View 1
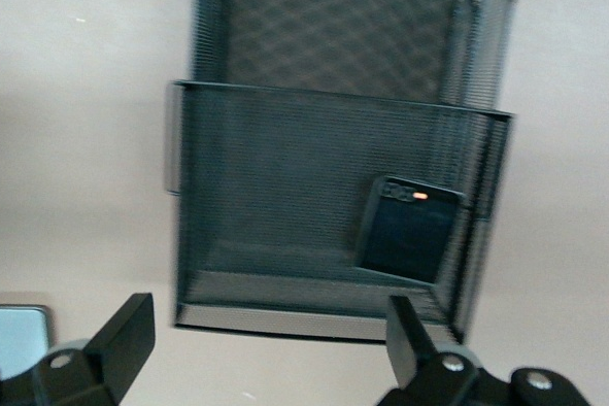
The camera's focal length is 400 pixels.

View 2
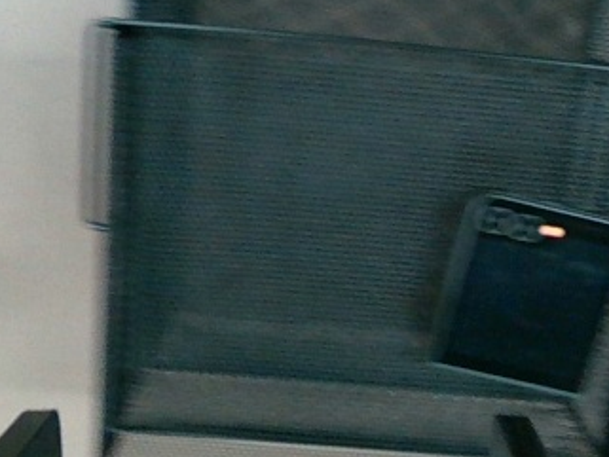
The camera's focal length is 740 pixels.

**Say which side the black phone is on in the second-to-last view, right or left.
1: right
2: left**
1

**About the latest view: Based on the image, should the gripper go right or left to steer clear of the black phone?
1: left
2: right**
1

